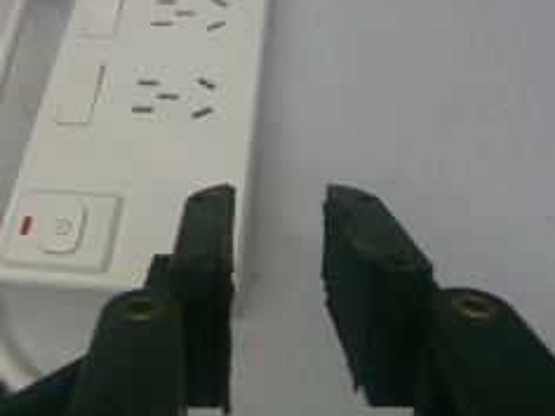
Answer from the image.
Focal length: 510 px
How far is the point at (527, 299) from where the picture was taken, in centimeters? Approx. 18.6cm.
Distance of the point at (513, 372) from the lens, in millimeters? Approx. 63mm.
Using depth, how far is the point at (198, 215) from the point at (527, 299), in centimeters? Approx. 14.0cm.
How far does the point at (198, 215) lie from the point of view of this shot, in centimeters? Approx. 9.5cm.
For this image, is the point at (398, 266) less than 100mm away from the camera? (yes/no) Yes.
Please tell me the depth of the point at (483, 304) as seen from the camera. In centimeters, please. Approx. 7.7cm.
